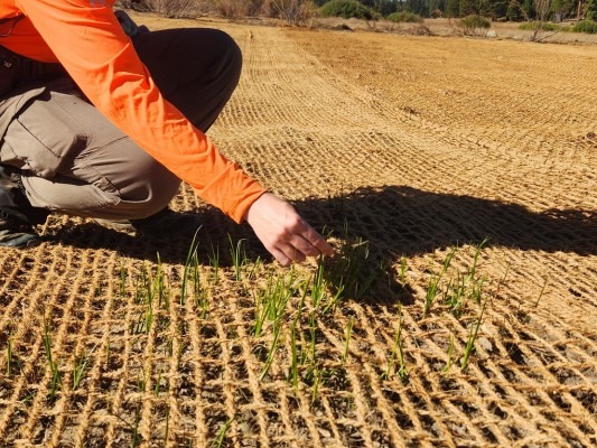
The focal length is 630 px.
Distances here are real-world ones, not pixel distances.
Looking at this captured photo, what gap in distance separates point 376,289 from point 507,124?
302 centimetres

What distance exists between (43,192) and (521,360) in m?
1.24

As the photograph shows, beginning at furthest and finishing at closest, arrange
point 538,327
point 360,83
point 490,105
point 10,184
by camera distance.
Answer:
point 360,83
point 490,105
point 10,184
point 538,327

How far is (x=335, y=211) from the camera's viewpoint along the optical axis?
2.13 m

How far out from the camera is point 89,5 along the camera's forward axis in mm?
1202

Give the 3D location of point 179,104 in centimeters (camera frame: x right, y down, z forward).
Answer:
(-35, -36, 187)

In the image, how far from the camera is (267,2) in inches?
781

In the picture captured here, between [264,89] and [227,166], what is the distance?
470 cm

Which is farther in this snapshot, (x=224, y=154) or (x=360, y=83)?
(x=360, y=83)

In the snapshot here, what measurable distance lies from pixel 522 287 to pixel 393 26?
19.1m

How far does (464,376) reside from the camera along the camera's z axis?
3.89 feet

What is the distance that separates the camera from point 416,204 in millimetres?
2247

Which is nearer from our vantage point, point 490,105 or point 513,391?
point 513,391

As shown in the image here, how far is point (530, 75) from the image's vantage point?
23.4 ft

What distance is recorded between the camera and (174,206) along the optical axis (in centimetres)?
221

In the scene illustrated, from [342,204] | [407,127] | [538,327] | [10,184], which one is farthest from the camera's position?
[407,127]

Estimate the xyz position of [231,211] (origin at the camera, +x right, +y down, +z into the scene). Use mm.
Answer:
(-121, -23, 1132)

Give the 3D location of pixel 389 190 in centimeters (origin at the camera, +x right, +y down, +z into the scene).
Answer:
(35, -13, 242)

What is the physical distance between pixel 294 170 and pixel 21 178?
4.33 feet

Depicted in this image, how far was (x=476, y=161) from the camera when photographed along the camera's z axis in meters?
3.01

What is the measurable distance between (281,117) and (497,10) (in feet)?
127

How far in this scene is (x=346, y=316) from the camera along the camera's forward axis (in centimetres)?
138

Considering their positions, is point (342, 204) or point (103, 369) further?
point (342, 204)
